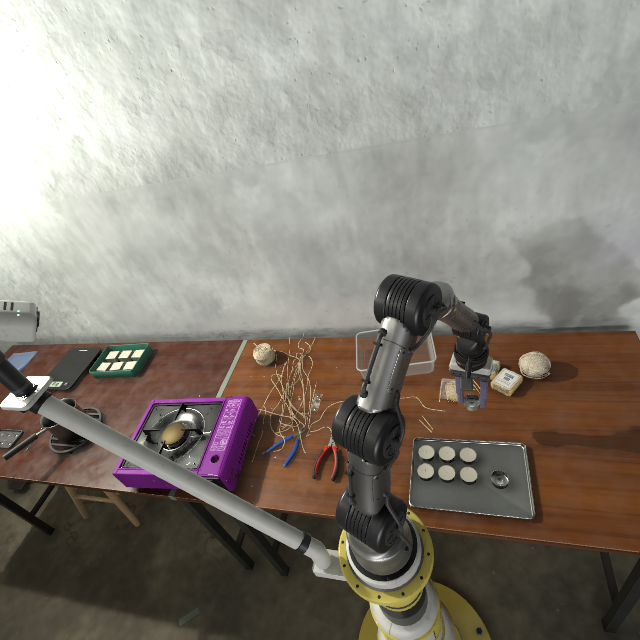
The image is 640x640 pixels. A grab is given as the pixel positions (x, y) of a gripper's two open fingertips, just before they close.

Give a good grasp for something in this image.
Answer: [[516, 366], [553, 365]]

